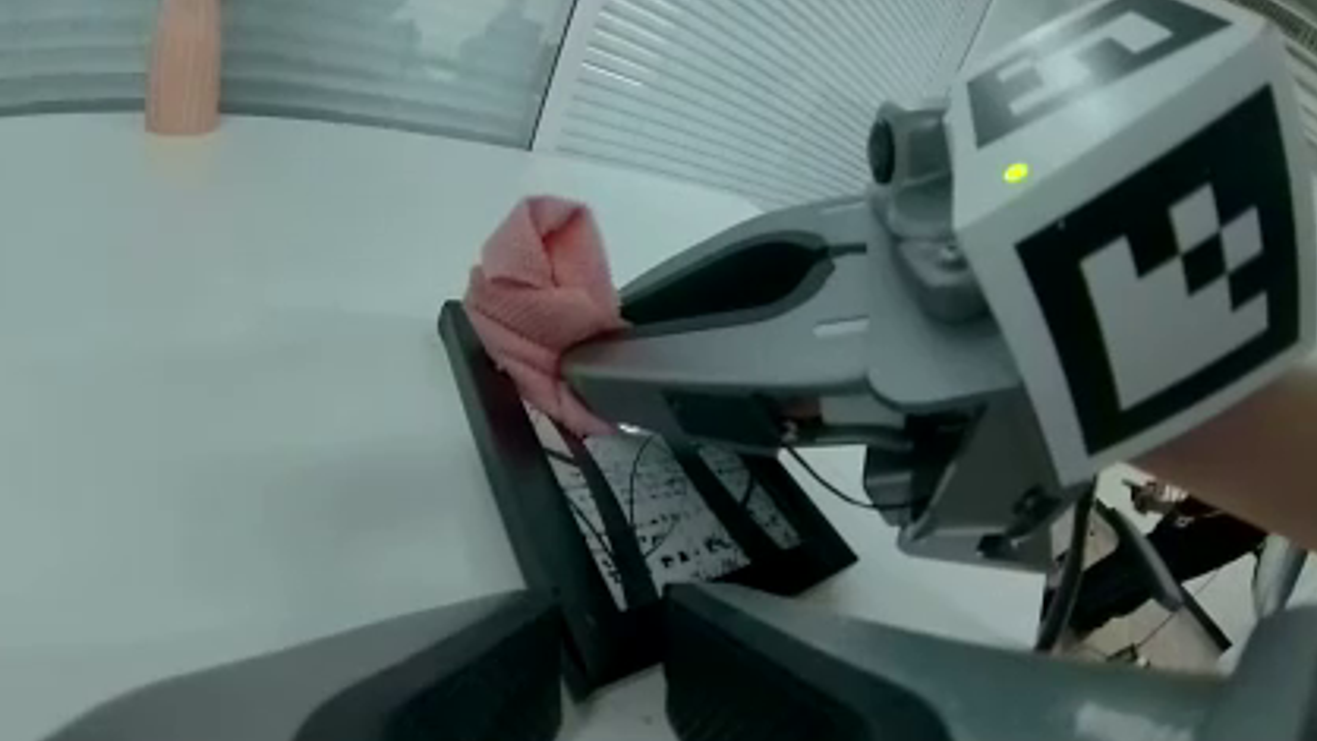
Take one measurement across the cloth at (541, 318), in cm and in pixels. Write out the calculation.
Actual size: about 7.3 cm
Endpoints: (541, 197), (541, 411)
Apparent size = 411 - 197 = 214 px
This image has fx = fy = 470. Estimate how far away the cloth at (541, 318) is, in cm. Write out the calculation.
Distance = focal length * actual size / apparent size = 470 * 7.3 / 214 = 16.0 cm
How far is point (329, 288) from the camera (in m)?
0.195
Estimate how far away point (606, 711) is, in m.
0.099
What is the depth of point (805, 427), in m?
0.117
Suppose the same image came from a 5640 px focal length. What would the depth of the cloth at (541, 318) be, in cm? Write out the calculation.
Distance = focal length * actual size / apparent size = 5640 * 7.3 / 214 = 192.4 cm
